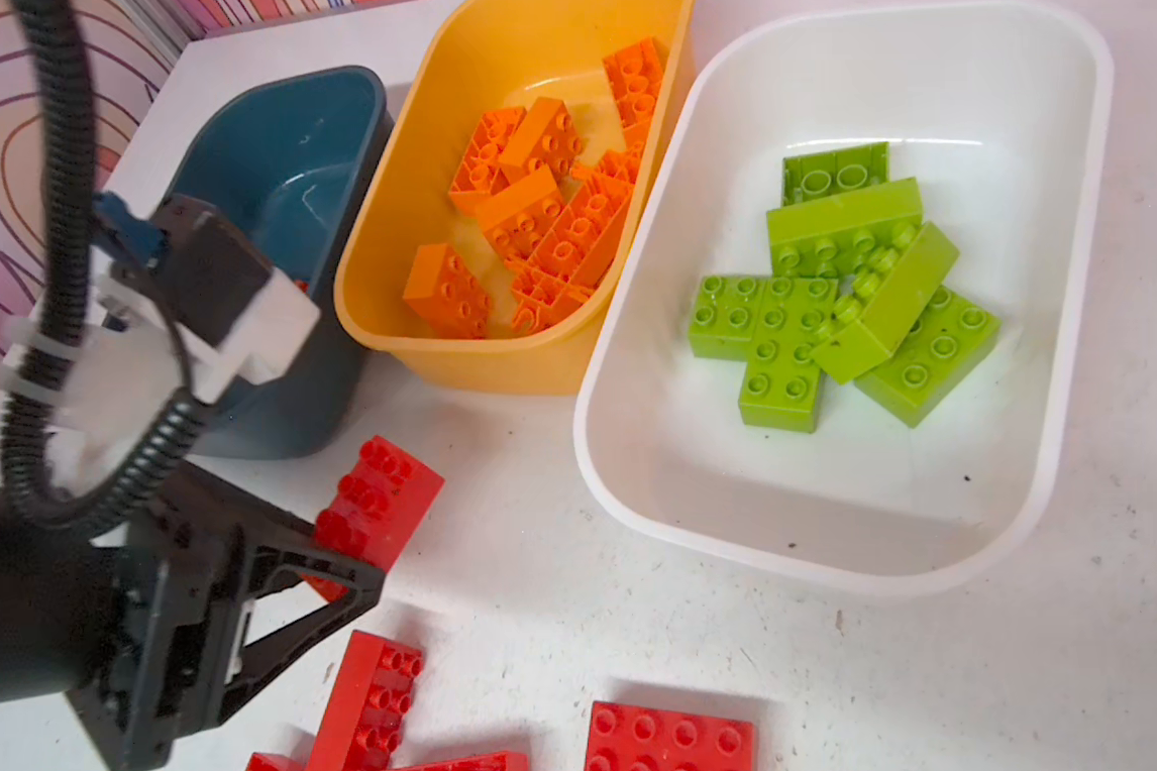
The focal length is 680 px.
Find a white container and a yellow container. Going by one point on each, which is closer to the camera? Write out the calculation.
White container: at (875, 507), depth ~ 28.0 cm
Yellow container: at (526, 44), depth ~ 43.6 cm
Comparison: 28.0 < 43.6
Closer: white container
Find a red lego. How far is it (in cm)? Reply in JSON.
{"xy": [666, 759], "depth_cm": 25.6}
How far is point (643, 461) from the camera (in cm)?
31.9
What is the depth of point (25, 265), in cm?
63.8
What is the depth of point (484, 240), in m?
0.421
